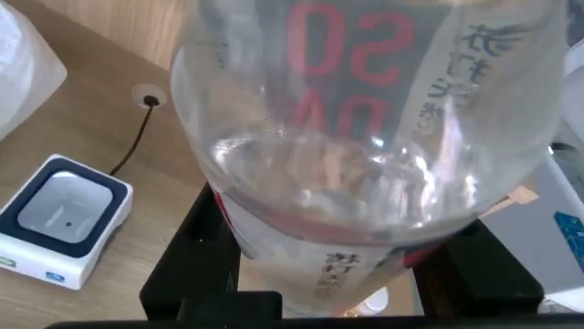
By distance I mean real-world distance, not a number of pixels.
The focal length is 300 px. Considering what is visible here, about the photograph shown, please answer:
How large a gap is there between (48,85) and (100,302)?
11.46 inches

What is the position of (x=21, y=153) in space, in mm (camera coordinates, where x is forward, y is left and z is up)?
(383, 352, 14)

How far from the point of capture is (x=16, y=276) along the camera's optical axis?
318 mm

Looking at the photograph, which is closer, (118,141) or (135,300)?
(135,300)

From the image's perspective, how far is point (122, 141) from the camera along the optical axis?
46.3 cm

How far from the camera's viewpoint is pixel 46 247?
11.75 inches

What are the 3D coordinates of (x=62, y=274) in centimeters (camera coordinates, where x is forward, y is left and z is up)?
(31.1, 24.2, -11.7)

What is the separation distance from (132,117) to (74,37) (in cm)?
18.2

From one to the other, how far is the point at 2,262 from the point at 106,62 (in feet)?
1.17

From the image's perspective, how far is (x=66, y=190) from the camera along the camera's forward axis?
0.33 m

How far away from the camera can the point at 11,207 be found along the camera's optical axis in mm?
300

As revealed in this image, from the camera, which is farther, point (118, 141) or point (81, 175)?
point (118, 141)

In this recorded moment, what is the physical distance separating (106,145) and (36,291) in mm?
208

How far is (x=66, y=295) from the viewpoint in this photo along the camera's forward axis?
0.33 metres

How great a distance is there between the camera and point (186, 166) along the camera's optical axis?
496 mm

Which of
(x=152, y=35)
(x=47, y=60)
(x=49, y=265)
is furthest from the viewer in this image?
(x=152, y=35)

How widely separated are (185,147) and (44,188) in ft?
0.72

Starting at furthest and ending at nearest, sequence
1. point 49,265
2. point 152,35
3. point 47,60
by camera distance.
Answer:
point 152,35 > point 47,60 > point 49,265

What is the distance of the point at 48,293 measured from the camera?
324 millimetres

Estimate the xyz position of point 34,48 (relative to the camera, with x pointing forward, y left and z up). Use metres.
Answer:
(0.367, 0.321, 0.143)

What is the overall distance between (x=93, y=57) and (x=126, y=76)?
60 millimetres

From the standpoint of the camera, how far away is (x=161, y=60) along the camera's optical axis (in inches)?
21.37
